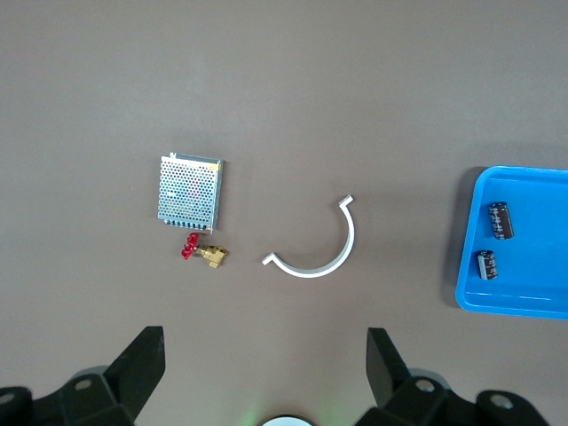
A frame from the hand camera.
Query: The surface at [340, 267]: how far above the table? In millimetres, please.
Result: 0 mm
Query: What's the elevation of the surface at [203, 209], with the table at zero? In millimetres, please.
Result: 35 mm
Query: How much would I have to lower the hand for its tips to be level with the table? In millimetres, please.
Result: 470 mm
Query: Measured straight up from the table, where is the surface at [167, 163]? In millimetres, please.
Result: 37 mm
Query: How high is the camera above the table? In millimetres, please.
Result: 618 mm
